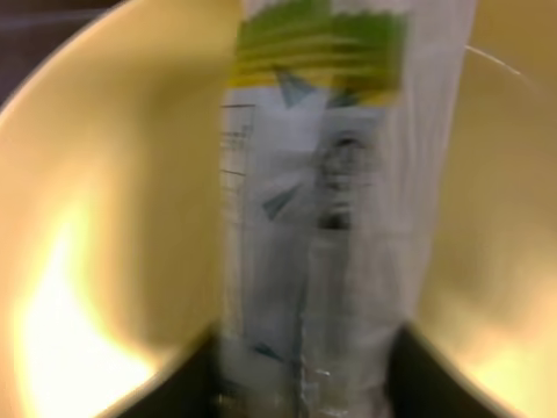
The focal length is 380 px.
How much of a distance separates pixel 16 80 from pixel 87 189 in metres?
0.03

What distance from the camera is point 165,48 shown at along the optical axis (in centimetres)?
8.7

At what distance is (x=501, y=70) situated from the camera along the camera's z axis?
93mm

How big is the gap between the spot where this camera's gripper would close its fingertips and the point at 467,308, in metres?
0.05

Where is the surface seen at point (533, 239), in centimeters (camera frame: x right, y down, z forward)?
(7.1, 0.9, 9.9)

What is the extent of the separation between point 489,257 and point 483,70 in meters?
0.05

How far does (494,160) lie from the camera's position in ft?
0.32

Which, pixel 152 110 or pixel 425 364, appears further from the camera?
pixel 152 110

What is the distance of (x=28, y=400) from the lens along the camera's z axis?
97 mm

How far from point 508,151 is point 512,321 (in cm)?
4.8

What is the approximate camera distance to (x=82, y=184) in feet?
0.31

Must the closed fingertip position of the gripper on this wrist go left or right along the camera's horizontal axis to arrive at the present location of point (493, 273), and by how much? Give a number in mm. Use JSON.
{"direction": "right", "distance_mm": 53}

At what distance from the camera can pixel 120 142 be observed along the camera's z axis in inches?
3.68

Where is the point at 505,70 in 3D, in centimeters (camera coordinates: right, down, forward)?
(5.9, -3.6, 9.3)

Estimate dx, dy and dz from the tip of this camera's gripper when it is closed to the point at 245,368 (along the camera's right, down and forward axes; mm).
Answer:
(-14, -2, -17)

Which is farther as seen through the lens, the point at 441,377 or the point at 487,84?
the point at 487,84

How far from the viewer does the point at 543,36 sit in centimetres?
8.7

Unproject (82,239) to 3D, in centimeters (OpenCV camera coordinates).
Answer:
(-4.9, 0.8, 9.8)

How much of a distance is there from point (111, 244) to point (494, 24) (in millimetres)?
111

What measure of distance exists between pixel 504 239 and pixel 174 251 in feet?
0.29

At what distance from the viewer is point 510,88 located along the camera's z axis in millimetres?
94

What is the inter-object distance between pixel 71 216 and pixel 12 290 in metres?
0.02

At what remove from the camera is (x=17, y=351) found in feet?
0.31
